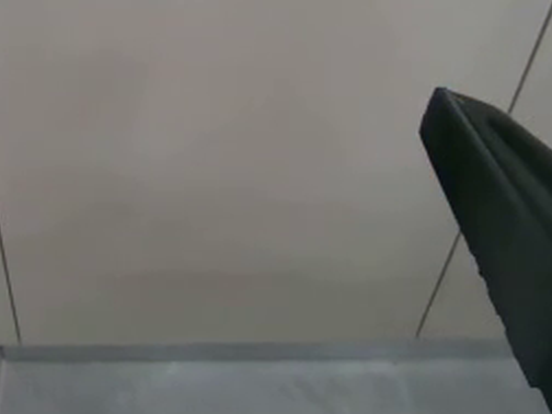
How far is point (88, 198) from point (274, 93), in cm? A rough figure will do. ~16 centimeters
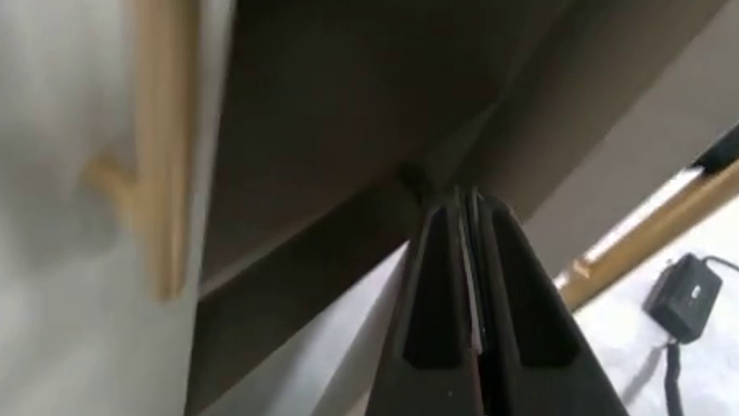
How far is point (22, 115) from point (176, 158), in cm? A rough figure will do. ~3 centimeters
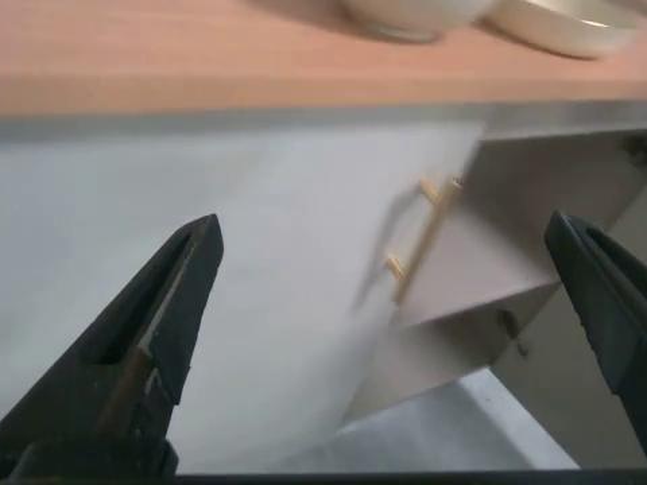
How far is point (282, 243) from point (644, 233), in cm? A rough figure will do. ~53 centimeters
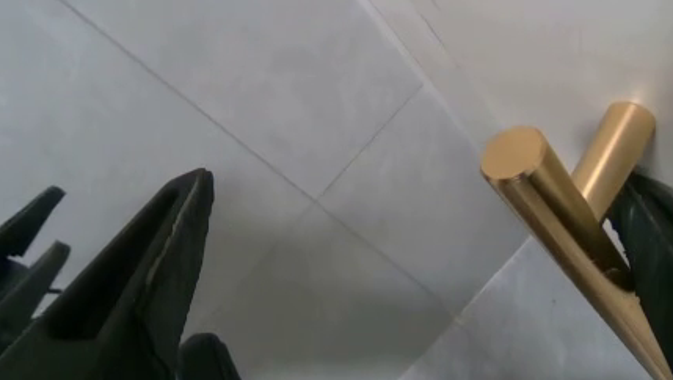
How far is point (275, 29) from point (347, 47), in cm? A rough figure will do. ~8 centimeters
